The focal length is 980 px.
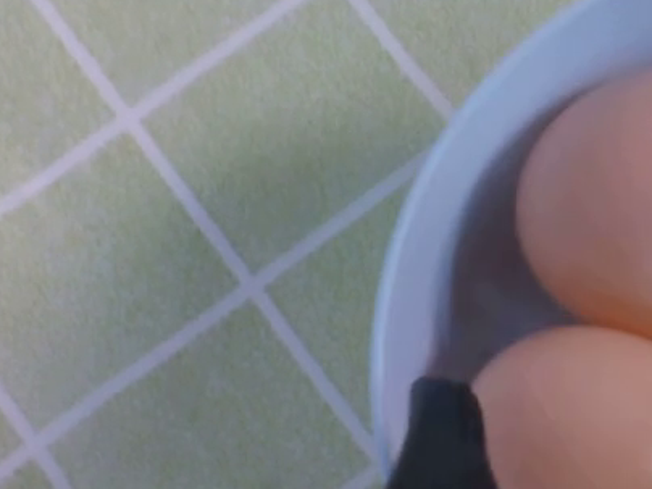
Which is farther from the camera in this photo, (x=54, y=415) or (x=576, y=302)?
(x=54, y=415)

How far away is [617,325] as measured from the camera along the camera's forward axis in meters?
0.144

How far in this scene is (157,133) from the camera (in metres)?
0.203

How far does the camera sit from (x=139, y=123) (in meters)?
0.204

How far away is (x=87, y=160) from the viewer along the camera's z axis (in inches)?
8.00

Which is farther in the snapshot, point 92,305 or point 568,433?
point 92,305

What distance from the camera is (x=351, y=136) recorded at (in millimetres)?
199

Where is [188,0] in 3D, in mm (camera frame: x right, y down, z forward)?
(-29, -51, 208)

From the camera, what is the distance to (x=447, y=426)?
0.099m

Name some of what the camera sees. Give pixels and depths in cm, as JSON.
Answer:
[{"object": "egg", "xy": [623, 481], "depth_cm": 12.8}, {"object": "bowl", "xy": [478, 158], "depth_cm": 14.6}]

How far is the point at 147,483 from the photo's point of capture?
18.9 cm

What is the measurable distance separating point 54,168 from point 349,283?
66 millimetres

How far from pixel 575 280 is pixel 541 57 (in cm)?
3.3

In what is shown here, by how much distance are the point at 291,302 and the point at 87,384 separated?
0.140 ft

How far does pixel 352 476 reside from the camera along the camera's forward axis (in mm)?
185

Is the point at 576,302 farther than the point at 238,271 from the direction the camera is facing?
No

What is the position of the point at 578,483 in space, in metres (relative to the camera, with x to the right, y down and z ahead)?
(0.033, 0.031, 0.129)

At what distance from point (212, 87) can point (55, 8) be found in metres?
0.039
